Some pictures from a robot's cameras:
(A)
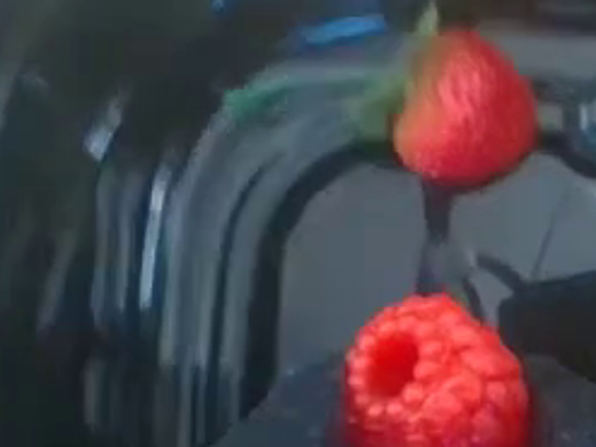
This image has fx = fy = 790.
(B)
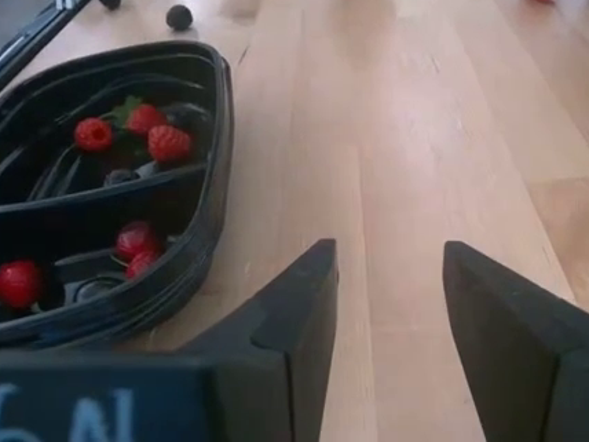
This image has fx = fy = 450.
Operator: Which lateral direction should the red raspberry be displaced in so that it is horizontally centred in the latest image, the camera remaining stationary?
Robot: Right
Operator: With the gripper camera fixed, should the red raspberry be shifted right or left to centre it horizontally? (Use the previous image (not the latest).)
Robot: Left
